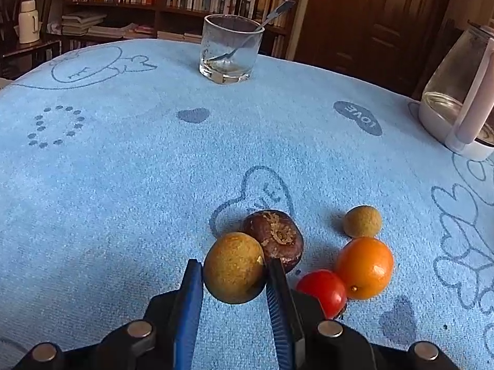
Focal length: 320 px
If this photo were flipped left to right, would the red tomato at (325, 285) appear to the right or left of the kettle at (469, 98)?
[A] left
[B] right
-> [B] right
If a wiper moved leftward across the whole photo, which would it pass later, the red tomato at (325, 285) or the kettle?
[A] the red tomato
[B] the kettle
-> [A] the red tomato
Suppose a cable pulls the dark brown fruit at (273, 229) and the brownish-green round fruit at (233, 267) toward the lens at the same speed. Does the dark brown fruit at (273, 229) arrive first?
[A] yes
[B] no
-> [B] no
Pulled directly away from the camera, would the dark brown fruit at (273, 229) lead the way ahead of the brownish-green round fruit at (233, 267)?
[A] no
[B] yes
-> [B] yes
